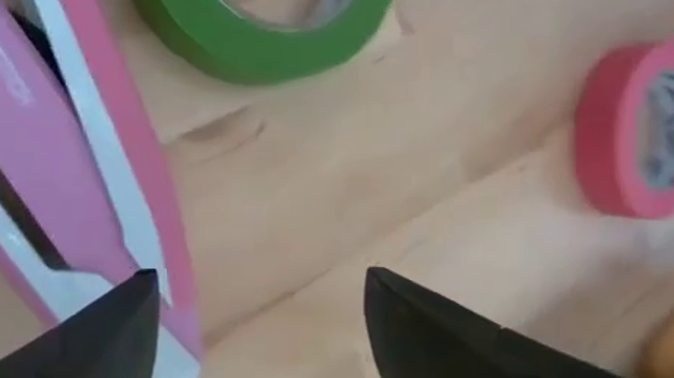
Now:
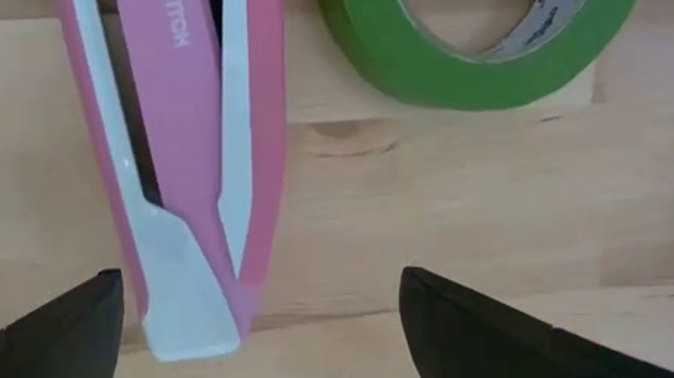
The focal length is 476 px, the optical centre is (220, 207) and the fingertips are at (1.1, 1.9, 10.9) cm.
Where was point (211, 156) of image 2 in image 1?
[99, 201]
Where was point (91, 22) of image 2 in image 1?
out of view
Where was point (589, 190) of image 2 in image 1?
[431, 108]
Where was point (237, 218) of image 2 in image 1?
[148, 251]
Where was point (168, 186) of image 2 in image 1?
[67, 246]
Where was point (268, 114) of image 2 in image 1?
[140, 141]
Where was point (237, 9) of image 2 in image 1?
[70, 50]
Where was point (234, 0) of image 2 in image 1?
[63, 43]
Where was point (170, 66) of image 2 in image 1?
[22, 127]
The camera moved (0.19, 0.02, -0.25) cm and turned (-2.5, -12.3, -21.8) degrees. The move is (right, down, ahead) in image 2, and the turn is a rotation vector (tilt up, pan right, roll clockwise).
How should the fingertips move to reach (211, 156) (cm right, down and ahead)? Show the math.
In image 1: (99, 201)
Lens distortion: small
With the camera's turn undone = (99, 201) rotated by (2.5, 12.3, 21.8) degrees = (215, 157)
Parallax in x = 215 - 211 = 4 px, too small to triangulate
Depth by eye ≈ 16.6 cm
Right of the camera = (x - centre x) · depth / focal length = (211 - 220) · 16.6 / 476 = -0.3 cm
Down from the camera = (y - centre y) · depth / focal length = (156 - 207) · 16.6 / 476 = -1.8 cm
From the fingertips = (right, down, depth) - fingertips = (-0.3, -1.8, 16.6) - (1.1, 1.9, 10.9) = (-1.4, -3.7, 5.7) cm
If I closed now, would that point be between the fingertips? no
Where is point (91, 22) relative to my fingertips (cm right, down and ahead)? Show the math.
In image 1: out of view, so can't triangulate
Depth by eye ≈ 15.0 cm
Right of the camera = (x - centre x) · depth / focal length = (91 - 220) · 15.0 / 476 = -4.1 cm
Down from the camera = (y - centre y) · depth / focal length = (22 - 207) · 15.0 / 476 = -5.8 cm
From the fingertips = (right, down, depth) - fingertips = (-4.1, -5.8, 15.0) - (1.1, 1.9, 10.9) = (-5.2, -7.7, 4.1) cm
If I closed now, would that point be between the fingertips? no
